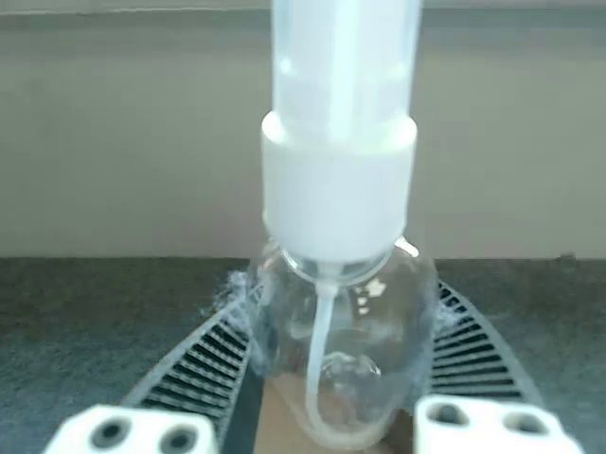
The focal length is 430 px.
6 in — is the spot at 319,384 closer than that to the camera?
Yes
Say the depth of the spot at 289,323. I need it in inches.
Roughly 4.1 in from the viewpoint.
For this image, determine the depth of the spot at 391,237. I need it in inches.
Around 3.6 in.
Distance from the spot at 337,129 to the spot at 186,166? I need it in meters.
About 0.335 m, straight-line.
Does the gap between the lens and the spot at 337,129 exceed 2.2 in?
Yes
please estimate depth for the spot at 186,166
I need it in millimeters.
I'd say 390 mm.
